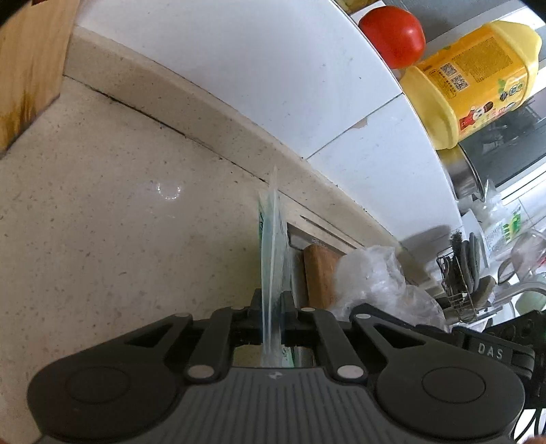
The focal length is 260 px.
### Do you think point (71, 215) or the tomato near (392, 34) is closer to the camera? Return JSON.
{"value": "point (71, 215)"}

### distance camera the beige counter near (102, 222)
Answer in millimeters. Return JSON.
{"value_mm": 125}

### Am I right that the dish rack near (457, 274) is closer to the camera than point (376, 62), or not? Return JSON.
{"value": false}

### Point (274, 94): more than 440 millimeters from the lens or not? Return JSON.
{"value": false}

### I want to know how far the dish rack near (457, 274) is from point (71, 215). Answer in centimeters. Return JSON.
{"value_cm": 49.2}

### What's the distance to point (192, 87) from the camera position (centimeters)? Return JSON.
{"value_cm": 17.5}

